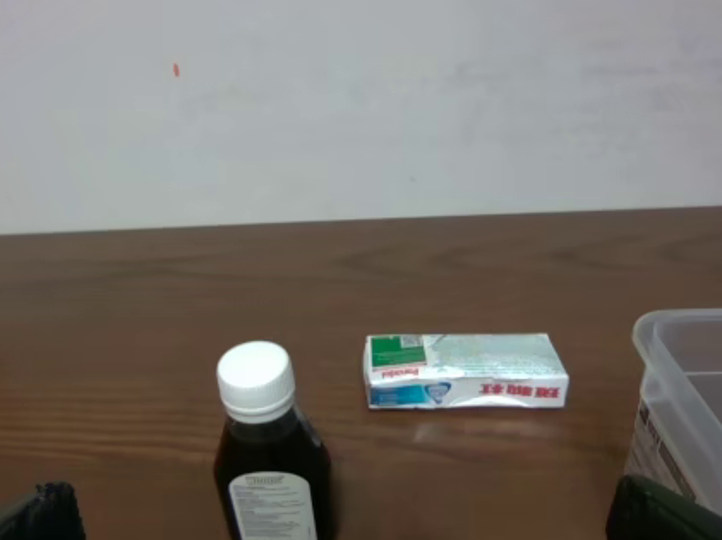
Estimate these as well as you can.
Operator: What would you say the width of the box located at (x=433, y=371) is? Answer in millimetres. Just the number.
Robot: 46
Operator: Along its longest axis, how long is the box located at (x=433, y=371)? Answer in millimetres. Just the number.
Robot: 120
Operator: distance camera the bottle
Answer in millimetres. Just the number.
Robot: 233
